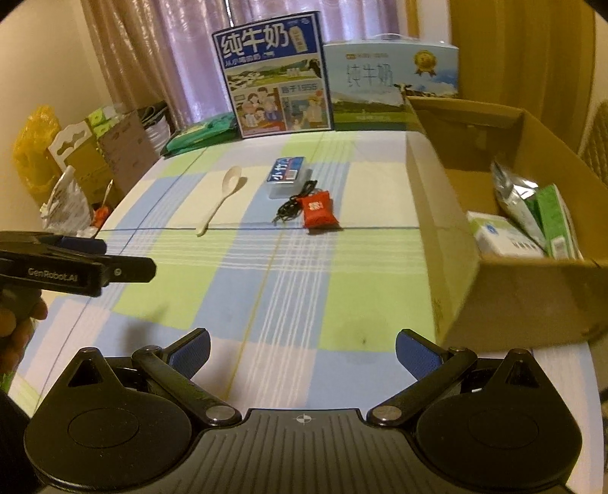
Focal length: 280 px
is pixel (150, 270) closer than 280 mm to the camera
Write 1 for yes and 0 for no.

1

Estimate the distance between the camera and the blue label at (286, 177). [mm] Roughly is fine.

Roughly 421 mm from the viewpoint.

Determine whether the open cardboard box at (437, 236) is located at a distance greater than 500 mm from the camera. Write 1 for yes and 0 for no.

0

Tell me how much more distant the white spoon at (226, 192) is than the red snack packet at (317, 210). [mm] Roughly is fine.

106 mm behind.

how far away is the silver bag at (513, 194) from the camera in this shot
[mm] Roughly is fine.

The depth is 291 mm.

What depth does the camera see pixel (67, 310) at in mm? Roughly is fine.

I'd say 350 mm.

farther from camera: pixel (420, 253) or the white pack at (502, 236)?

Farther: pixel (420, 253)

